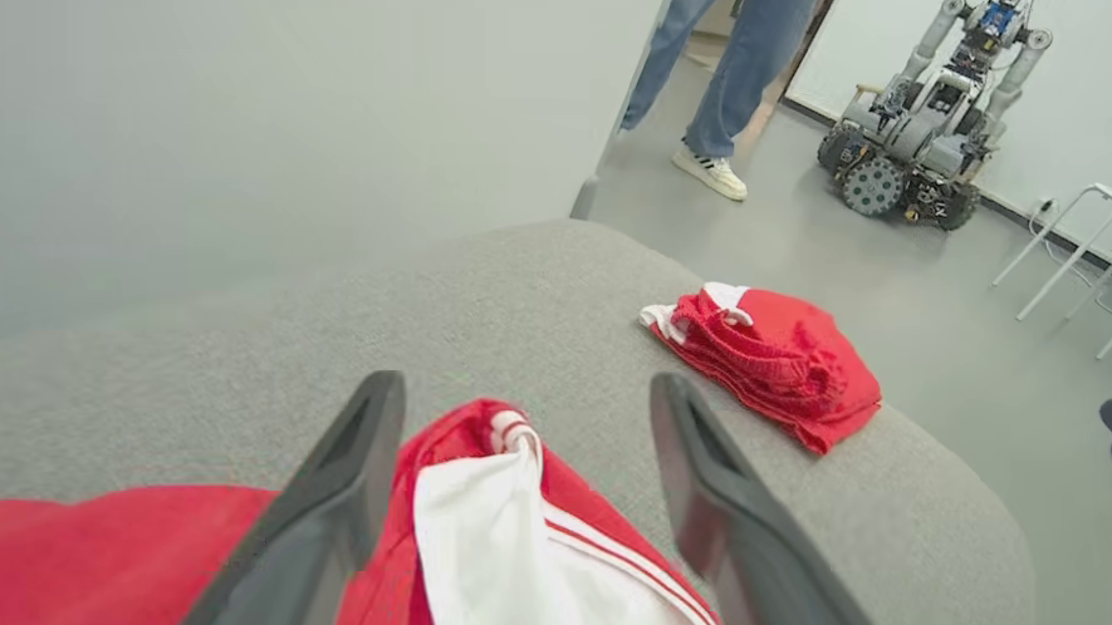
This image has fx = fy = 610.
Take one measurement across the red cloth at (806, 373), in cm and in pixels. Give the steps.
Real span ≈ 16.3 cm
Endpoints: (695, 294), (869, 418)
Span in pixels = √((869 - 695)² + (418 - 294)²) = 214 px
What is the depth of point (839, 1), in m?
3.277
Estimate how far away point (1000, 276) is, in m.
2.427
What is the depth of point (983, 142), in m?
2.512
